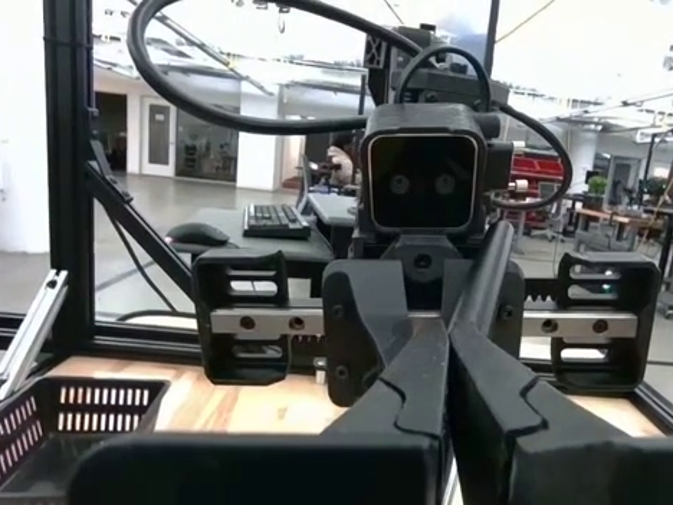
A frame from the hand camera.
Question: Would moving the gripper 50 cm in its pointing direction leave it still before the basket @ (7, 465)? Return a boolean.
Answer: false

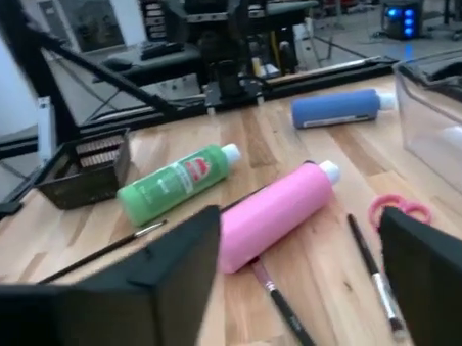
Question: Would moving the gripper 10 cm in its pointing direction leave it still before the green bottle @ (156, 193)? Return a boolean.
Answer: true

